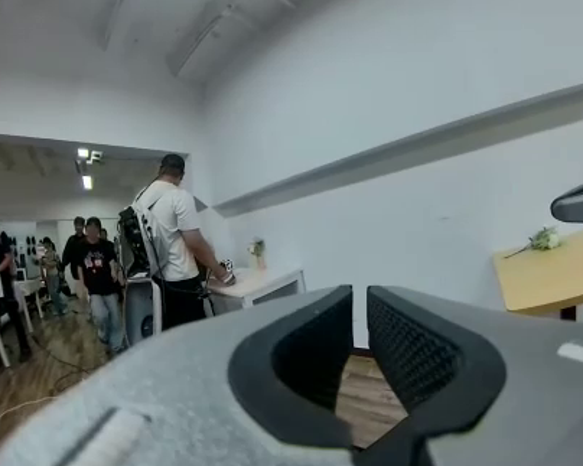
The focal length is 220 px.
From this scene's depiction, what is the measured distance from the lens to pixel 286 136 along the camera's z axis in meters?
1.64

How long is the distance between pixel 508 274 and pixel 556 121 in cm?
88.9

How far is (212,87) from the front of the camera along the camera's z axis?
246.6 cm

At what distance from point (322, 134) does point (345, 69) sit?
491 mm

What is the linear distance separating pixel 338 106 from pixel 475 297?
1.52 meters

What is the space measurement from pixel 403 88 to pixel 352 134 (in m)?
0.43

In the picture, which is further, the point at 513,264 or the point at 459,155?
the point at 459,155

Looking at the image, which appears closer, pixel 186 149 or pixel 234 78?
pixel 234 78

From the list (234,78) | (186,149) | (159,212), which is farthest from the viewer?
(186,149)

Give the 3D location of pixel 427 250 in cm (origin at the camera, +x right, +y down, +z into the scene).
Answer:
(80.8, 14.0, 116.9)

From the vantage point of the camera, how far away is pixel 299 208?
1857 mm

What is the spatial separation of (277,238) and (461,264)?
1.53 meters

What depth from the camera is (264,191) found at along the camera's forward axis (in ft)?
6.84

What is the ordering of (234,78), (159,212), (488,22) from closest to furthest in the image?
(488,22) < (159,212) < (234,78)

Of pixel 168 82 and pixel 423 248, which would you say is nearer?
pixel 423 248

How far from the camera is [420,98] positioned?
0.89 metres

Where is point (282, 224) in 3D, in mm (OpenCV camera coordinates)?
(-86, -77, 2035)

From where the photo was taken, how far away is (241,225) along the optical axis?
250.7 centimetres

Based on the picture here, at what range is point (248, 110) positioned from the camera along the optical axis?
6.396 feet

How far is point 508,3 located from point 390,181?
4.484ft

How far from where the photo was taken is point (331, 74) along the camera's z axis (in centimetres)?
126.5

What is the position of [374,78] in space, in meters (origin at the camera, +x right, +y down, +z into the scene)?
(0.470, -0.949, 1.053)

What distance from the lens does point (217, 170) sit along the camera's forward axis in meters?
2.46
